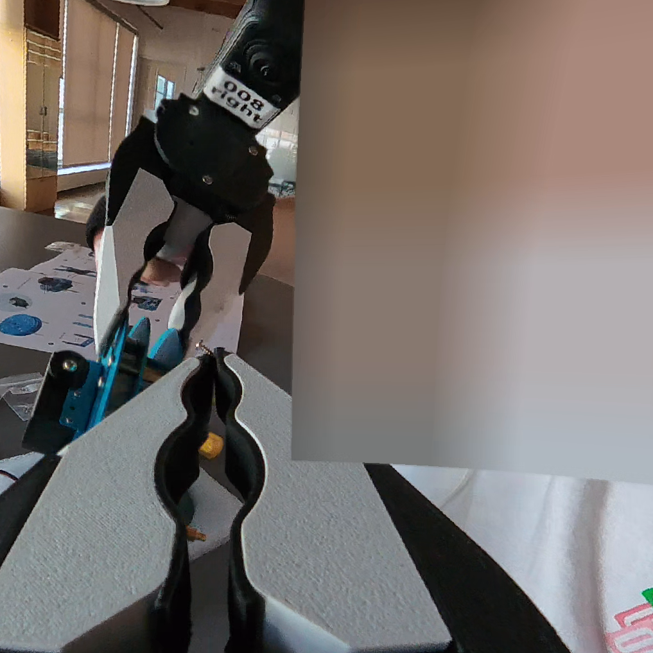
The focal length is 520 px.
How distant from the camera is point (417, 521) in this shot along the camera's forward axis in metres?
0.083

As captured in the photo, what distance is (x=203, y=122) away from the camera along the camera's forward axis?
306 mm

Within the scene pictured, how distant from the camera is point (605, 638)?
0.221 meters

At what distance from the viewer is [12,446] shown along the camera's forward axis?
30.3cm

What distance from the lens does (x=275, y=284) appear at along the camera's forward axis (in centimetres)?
87.9

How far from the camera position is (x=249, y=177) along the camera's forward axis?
1.025 feet

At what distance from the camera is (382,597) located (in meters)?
0.068

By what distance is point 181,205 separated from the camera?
300 mm
